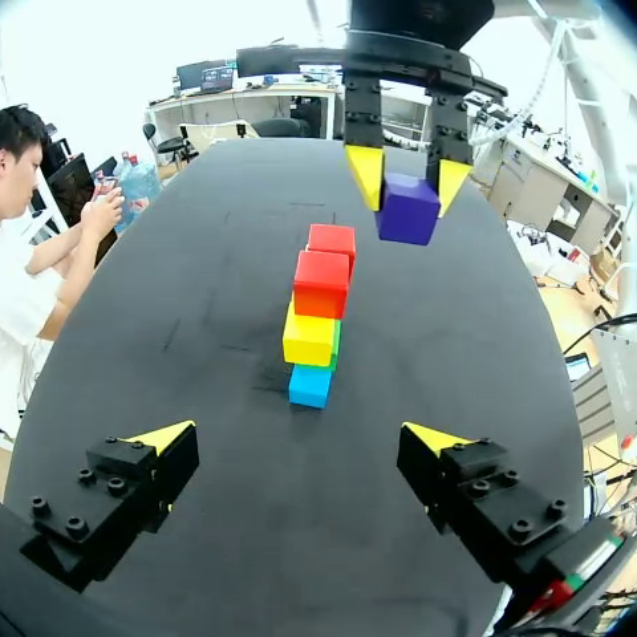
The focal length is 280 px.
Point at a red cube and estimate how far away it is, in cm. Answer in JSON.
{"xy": [320, 285], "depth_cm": 15.6}
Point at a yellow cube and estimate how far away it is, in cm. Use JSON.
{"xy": [308, 335], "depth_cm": 17.0}
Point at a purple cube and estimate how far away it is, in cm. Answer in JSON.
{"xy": [406, 219], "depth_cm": 13.3}
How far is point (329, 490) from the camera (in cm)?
19.0
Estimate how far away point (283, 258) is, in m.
0.341
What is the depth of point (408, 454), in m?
0.090
